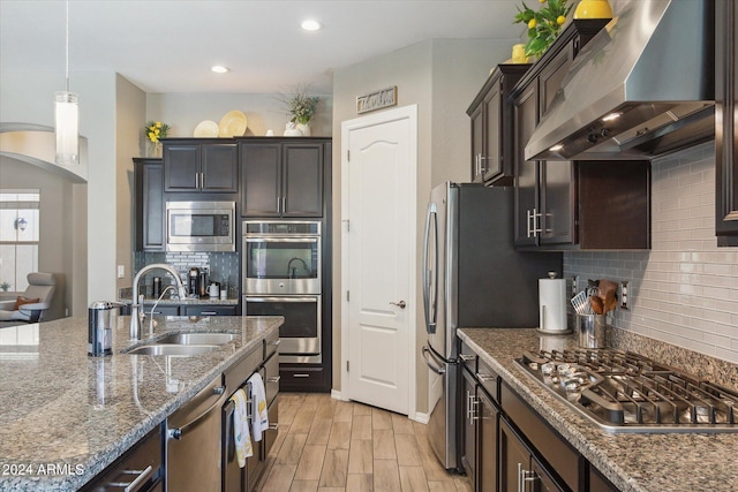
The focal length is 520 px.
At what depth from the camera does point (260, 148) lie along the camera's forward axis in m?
4.97

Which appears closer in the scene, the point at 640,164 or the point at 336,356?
the point at 640,164

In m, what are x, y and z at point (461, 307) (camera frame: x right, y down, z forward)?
(0.54, 0.35, 3.01)

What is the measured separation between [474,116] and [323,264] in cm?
202

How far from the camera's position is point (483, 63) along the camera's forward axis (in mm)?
4059

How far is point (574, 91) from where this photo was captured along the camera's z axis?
1.72 metres

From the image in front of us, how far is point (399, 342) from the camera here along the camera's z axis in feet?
13.8

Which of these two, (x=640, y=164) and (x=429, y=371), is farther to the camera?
(x=429, y=371)

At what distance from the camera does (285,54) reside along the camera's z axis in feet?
14.5

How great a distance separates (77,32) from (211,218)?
1.85 m

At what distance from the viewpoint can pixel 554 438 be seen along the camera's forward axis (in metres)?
1.50

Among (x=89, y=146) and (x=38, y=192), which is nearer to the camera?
(x=89, y=146)

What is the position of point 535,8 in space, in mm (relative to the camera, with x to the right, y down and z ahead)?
(1137, -1622, 3551)

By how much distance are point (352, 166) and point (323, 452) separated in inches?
93.3

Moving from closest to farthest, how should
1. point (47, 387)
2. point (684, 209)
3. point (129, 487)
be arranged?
1. point (129, 487)
2. point (47, 387)
3. point (684, 209)

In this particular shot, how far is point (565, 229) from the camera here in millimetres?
2293

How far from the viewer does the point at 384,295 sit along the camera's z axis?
4.34m

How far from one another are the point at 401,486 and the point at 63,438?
217 cm

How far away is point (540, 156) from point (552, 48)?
22.7 inches

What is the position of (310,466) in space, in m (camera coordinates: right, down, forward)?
(-0.36, 1.36, 3.22)

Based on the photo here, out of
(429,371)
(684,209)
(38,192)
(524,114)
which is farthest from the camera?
(38,192)

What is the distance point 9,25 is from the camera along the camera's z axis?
3879 millimetres

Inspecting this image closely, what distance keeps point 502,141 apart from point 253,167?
273 cm
